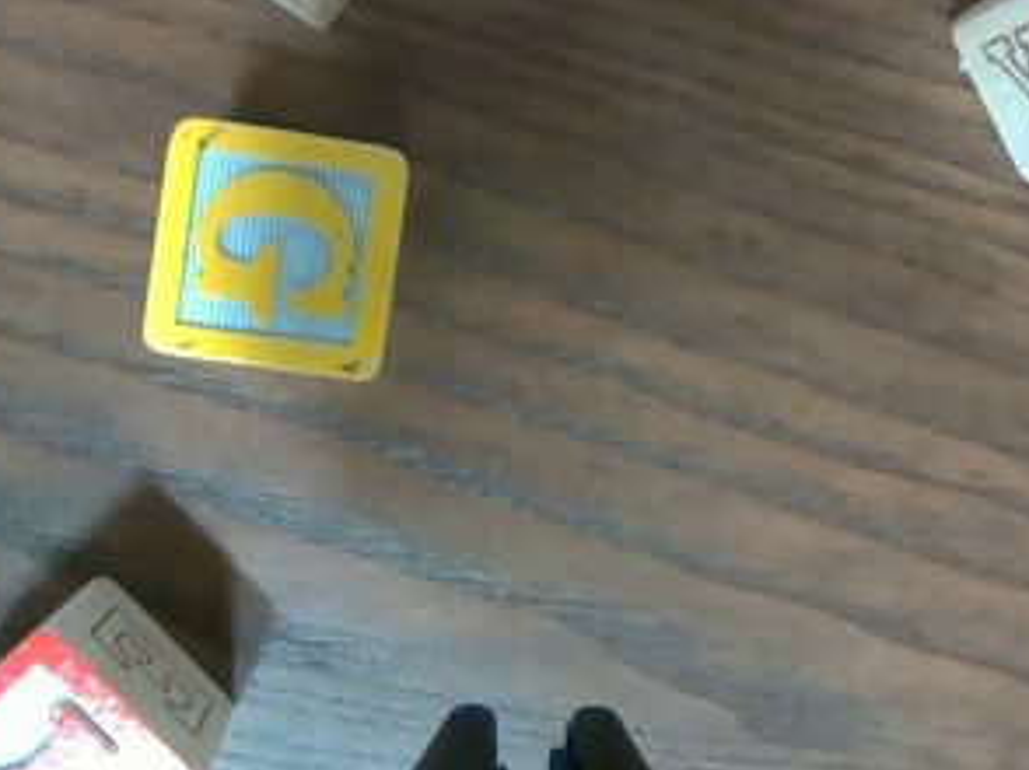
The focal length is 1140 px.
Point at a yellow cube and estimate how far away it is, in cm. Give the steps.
Pixel: (281, 201)
Edge pixels: (160, 233), (392, 264)
Size in the image = √((392 - 160)² + (264 - 233)²) = 234 px
Actual size ≈ 2.9 cm
Distance = focal length · actual size / size in the image = 1140 · 2.9 / 234 = 14.1 cm
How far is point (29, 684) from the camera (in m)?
0.143
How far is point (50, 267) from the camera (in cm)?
17.0
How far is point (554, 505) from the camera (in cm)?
18.0
